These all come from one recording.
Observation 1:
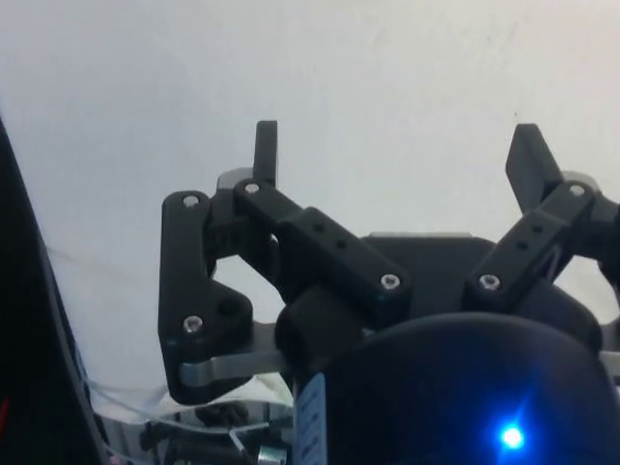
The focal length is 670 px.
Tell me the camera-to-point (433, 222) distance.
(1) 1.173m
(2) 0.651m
2
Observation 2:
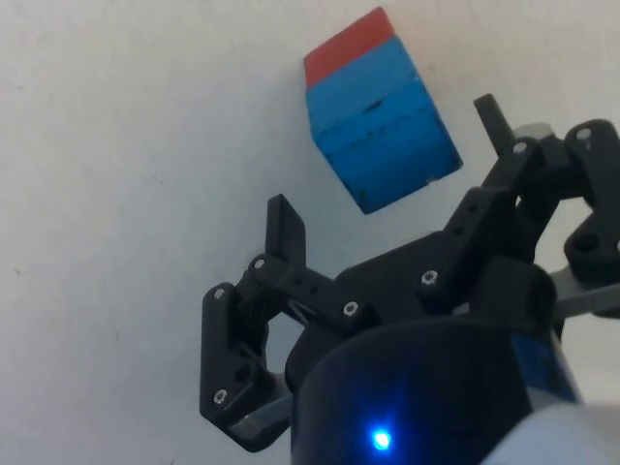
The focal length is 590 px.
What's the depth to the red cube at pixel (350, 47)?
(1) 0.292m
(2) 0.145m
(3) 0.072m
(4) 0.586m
1
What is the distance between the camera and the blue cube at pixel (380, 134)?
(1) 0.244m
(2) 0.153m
1
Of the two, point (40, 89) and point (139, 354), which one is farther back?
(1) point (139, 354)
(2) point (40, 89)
1
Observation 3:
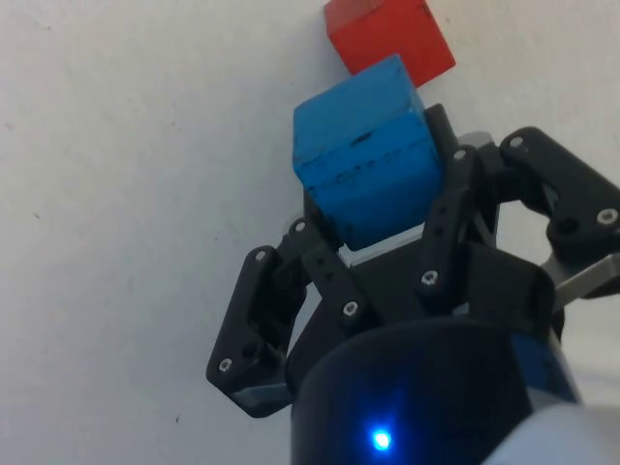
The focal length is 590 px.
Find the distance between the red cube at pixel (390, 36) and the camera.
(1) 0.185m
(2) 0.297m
2
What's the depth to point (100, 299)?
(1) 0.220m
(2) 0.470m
2
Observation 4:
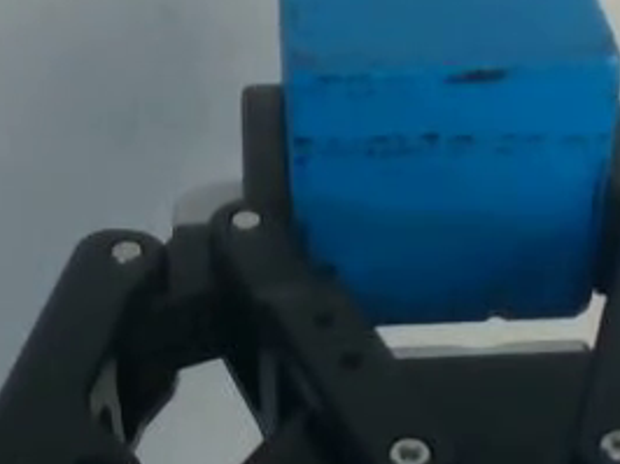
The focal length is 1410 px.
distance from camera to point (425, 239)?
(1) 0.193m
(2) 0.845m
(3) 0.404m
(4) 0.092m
1
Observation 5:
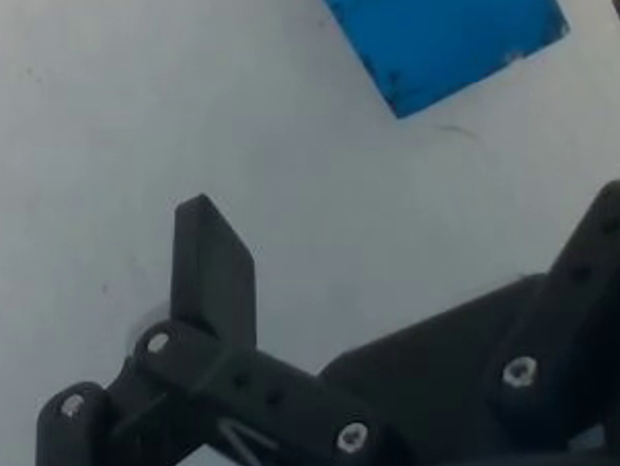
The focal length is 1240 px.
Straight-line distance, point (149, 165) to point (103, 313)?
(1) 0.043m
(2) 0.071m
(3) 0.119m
2
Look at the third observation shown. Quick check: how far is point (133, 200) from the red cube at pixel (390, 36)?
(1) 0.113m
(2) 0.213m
2
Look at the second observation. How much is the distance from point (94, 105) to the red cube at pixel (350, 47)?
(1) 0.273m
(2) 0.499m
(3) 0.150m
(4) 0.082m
3
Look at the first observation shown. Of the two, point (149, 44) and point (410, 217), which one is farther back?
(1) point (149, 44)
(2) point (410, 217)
2
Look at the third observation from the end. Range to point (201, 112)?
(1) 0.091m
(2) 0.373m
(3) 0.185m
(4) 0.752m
2
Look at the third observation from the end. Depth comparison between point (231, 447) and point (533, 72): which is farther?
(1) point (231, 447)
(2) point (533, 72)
1
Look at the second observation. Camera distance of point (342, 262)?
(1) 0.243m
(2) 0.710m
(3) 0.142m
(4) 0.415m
4
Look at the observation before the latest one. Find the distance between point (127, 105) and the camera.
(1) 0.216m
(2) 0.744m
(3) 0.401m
3
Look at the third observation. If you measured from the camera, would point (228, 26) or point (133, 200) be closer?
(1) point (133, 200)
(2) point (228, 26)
2
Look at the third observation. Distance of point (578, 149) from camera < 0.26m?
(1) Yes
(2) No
2
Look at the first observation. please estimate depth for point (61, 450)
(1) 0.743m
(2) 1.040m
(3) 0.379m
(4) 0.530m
2
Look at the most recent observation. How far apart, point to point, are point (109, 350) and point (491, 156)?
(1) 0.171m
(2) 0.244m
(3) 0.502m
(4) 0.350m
1
